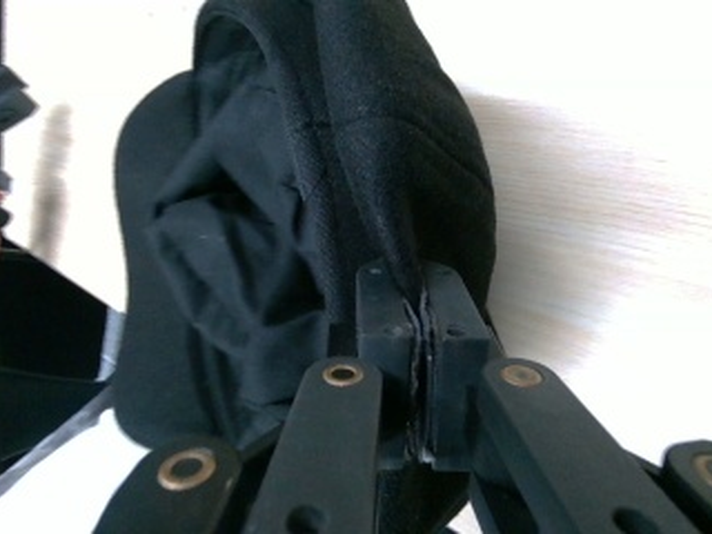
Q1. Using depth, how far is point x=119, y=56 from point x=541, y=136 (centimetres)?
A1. The distance is about 35.6cm.

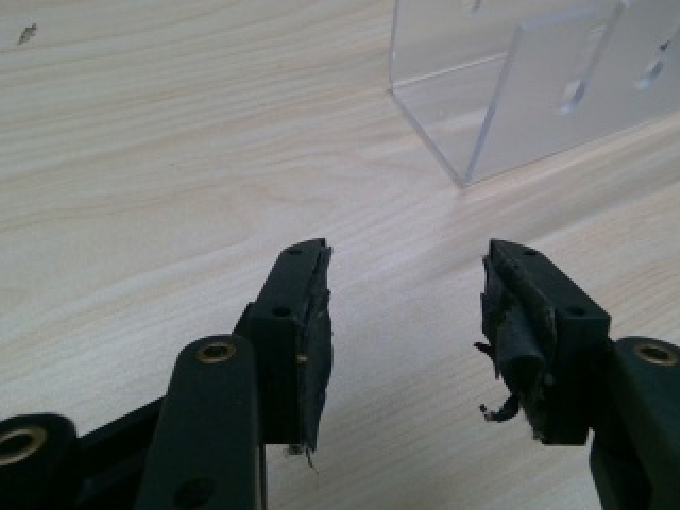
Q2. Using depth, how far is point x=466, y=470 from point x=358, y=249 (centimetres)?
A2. The distance is about 8.1cm.

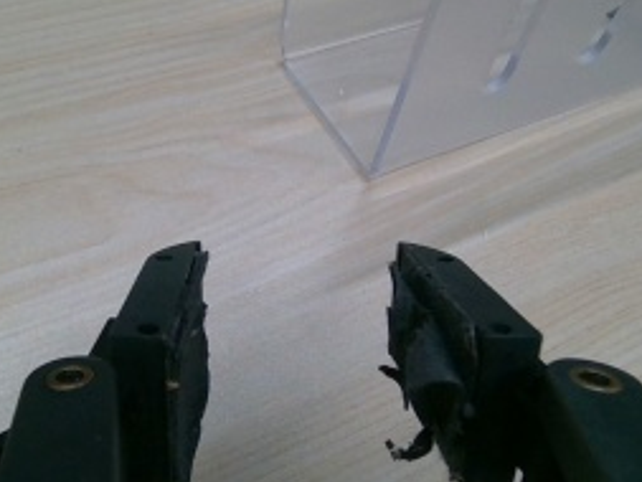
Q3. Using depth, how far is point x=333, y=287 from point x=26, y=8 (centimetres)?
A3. The distance is about 17.2cm.

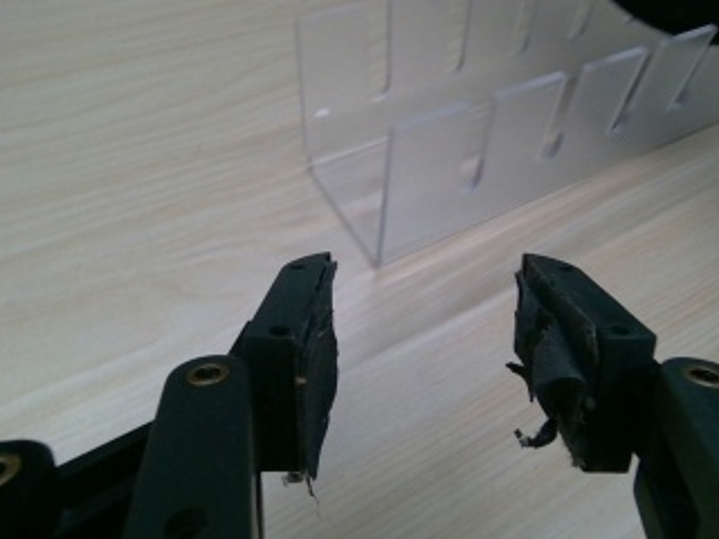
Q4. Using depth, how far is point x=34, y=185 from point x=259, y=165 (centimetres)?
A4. The distance is about 9.7cm.

